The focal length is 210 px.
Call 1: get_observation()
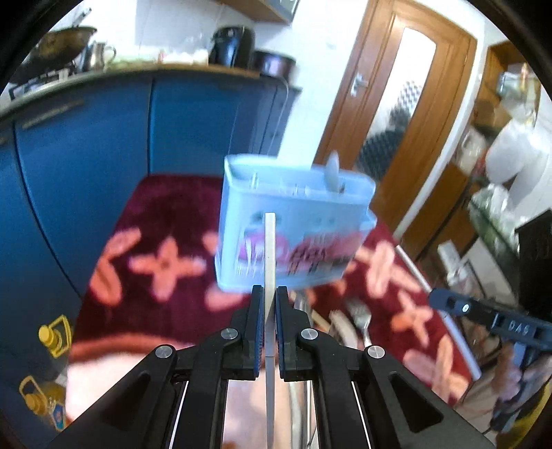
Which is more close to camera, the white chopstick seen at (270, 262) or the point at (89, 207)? The white chopstick seen at (270, 262) is in front.
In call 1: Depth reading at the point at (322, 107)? I'd say 1326 millimetres.
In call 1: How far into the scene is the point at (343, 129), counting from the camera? Estimated at 1357 millimetres.
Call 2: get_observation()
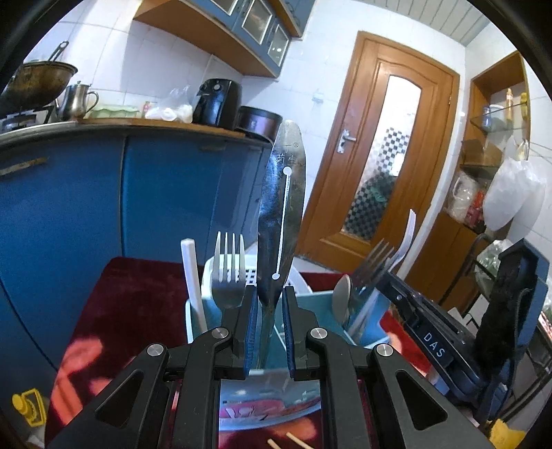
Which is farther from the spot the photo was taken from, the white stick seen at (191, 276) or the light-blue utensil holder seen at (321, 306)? It would be the light-blue utensil holder.
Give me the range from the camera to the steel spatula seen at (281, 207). It's about 103 millimetres away.
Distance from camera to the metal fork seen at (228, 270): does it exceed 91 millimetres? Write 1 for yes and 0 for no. 1
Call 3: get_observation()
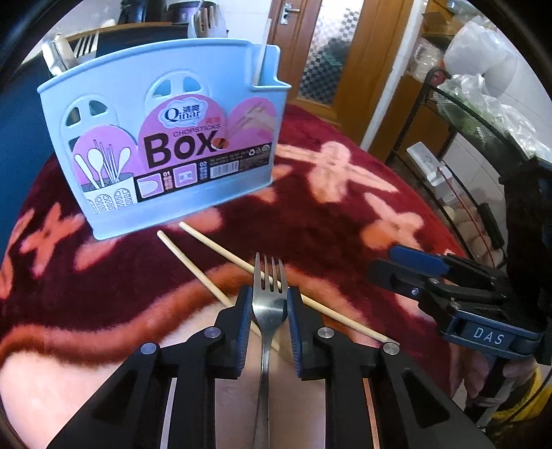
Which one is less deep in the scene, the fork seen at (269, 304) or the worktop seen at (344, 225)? That's the fork.
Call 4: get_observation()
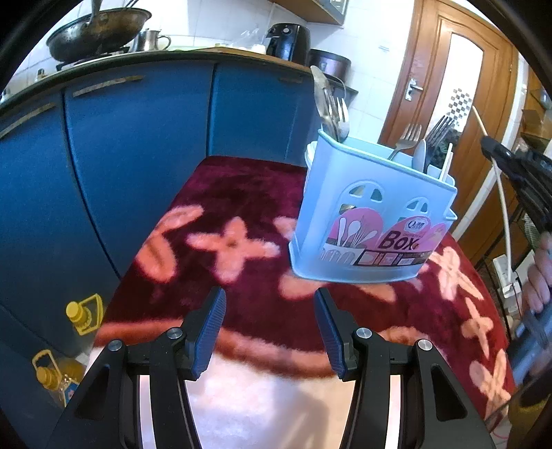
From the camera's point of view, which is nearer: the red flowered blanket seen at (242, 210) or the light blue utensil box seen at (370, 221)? Closer: the light blue utensil box
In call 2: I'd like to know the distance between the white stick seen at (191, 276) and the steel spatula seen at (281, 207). 67 millimetres
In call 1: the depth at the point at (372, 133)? I'd say 1292 millimetres.
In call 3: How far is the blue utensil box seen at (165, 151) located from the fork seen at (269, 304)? Somewhere around 120 millimetres.
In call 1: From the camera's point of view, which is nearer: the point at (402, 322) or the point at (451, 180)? the point at (402, 322)
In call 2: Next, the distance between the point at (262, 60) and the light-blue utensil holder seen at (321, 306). approx 1426 millimetres
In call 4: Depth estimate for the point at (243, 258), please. Roughly 225 millimetres from the viewpoint.
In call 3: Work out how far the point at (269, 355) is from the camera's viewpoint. The camera is 109 millimetres from the point at (269, 355).
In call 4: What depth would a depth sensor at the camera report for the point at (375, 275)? About 222 millimetres.
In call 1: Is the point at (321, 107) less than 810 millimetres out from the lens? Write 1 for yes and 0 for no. 0
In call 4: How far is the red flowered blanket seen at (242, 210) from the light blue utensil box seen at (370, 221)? The distance is about 174 millimetres.
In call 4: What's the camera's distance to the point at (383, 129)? It's about 1238 millimetres away.
